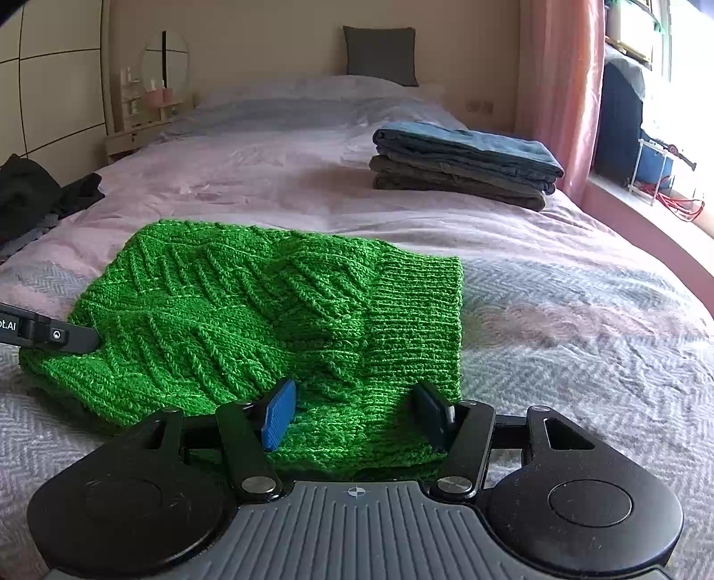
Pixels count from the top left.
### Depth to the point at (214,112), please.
About 1275 mm.

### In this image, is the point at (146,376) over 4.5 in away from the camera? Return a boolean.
True

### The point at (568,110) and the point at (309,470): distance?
About 1573 mm.

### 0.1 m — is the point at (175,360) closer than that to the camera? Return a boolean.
False

